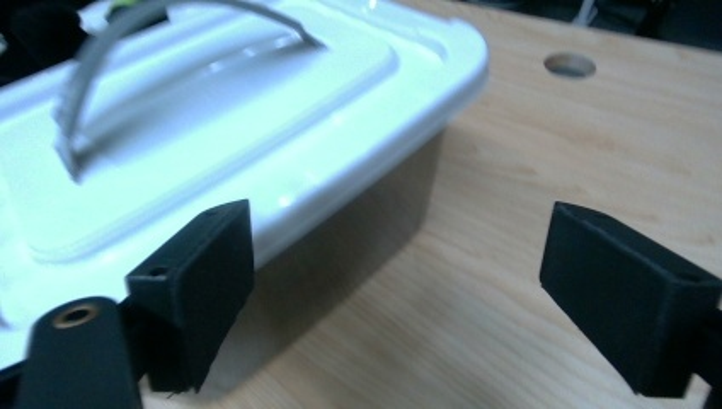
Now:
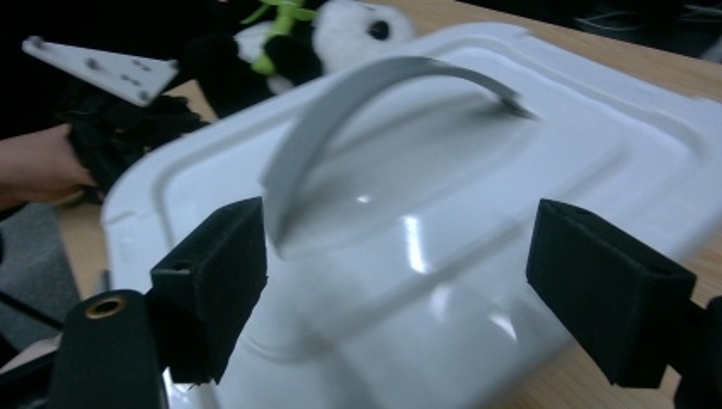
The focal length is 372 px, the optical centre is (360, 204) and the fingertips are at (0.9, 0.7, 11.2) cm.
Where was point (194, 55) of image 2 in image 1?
[27, 26]
